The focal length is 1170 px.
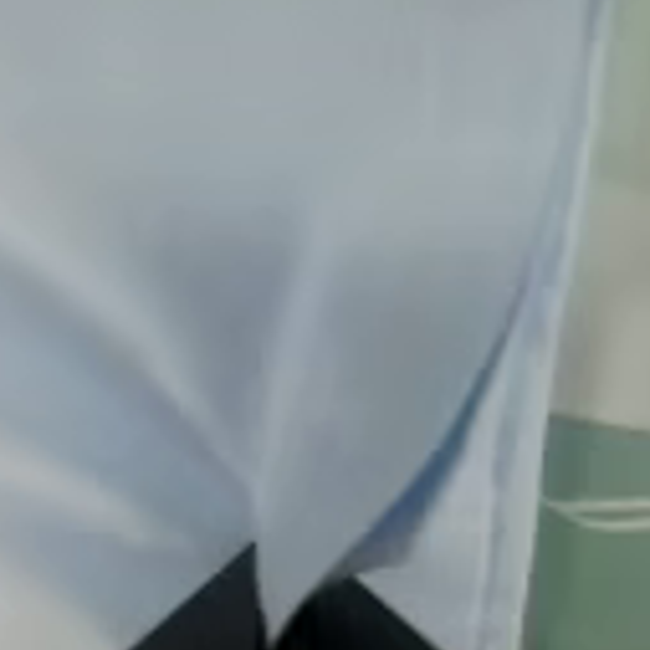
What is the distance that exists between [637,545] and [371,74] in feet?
0.313

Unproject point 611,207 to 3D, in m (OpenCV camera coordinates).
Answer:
(0.042, -0.017, 0.176)

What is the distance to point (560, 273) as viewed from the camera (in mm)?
186

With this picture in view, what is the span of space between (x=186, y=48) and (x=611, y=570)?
119 millimetres

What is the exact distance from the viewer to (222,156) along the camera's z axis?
19.8 centimetres

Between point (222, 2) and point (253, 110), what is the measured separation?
18 millimetres

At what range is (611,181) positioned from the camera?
0.174 meters

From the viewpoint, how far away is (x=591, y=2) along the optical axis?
16.3 cm

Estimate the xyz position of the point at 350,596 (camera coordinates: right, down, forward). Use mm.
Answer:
(4, 39, 169)

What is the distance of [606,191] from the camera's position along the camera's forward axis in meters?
0.175

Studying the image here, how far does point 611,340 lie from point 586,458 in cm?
2.5

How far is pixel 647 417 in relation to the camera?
0.639ft

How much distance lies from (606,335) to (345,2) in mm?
66

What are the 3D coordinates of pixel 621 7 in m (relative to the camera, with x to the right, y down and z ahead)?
(0.039, -0.042, 0.159)

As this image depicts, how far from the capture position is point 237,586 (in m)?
0.173

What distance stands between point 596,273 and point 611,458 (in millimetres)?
36

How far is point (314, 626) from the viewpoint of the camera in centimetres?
16.1

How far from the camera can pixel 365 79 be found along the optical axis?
18.4cm
